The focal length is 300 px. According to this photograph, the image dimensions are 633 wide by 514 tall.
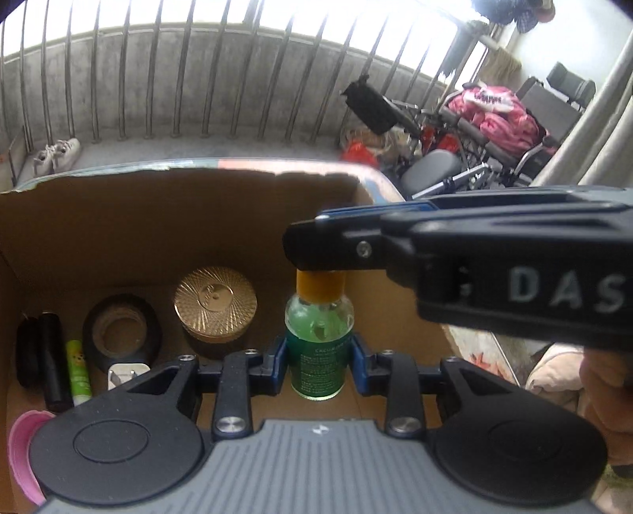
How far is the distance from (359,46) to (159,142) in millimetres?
1087

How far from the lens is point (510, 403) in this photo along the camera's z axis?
5.9 cm

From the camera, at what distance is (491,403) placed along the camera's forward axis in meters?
0.061

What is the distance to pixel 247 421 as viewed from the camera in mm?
62

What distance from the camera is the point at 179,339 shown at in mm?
225

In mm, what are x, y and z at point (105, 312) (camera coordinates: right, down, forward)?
(-180, 40, 200)

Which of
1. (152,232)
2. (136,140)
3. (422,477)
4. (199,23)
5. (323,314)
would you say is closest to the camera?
(422,477)

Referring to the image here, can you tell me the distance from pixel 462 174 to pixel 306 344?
987 mm

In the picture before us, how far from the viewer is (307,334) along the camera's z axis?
0.358 feet

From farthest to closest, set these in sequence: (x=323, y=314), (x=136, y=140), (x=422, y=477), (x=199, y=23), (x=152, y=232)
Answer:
(x=136, y=140) → (x=199, y=23) → (x=152, y=232) → (x=323, y=314) → (x=422, y=477)

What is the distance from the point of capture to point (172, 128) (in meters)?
1.248

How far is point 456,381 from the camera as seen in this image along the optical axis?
0.253 ft

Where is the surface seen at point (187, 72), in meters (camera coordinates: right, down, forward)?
(-0.598, -0.873, 1.035)

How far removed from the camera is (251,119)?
1.349 m

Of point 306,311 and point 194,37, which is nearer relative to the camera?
point 306,311

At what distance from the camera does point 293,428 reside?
0.060 m

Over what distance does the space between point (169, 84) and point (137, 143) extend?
33.4cm

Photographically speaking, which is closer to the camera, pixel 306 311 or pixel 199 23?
pixel 306 311

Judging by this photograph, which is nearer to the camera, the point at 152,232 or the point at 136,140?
the point at 152,232

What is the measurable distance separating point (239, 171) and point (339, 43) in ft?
4.486

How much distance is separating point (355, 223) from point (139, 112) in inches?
60.85

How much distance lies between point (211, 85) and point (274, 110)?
0.351 m

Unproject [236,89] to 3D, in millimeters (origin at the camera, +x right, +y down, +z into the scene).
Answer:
(-395, -832, 1190)
